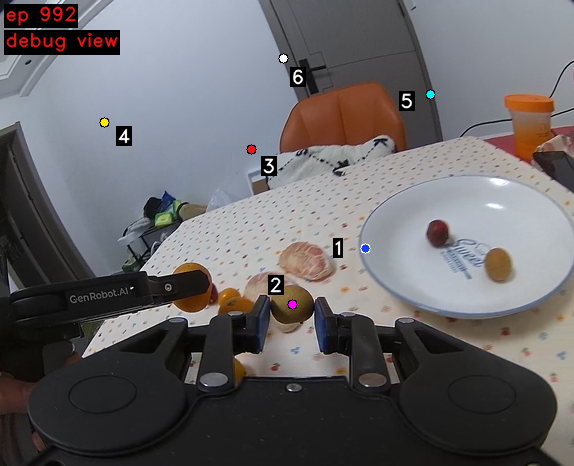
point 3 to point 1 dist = 1.7 metres
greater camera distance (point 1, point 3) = point 3
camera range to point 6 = 1.4 metres
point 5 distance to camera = 1.4 metres
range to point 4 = 1.7 metres
